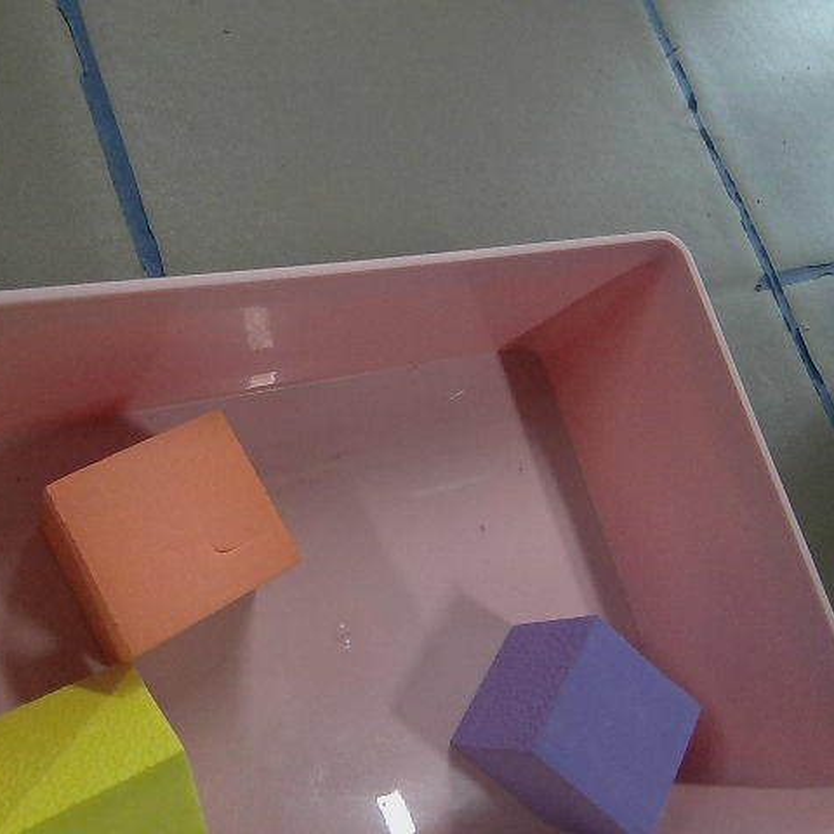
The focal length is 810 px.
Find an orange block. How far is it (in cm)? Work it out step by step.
Position in the image: (162, 530)
Edges: (125, 451), (207, 613)
Apparent span = √((207 - 125)² + (613 - 451)²) = 182 px
Real span ≈ 5.9 cm
Distance = focal length × real span / apparent span = 810 × 5.9 / 182 = 26.3 cm
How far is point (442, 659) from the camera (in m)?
0.35
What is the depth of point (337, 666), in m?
0.33
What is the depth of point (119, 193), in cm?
35.4
